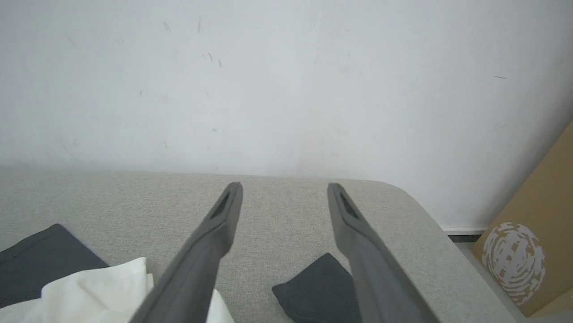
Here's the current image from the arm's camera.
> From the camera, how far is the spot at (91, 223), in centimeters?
29.7 cm
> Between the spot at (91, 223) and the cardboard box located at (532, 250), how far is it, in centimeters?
104.7 cm
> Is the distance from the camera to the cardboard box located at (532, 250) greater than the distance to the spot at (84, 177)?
yes
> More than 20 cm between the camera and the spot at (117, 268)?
yes
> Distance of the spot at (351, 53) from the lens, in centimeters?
46.0 cm
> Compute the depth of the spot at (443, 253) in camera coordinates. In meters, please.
0.336 m
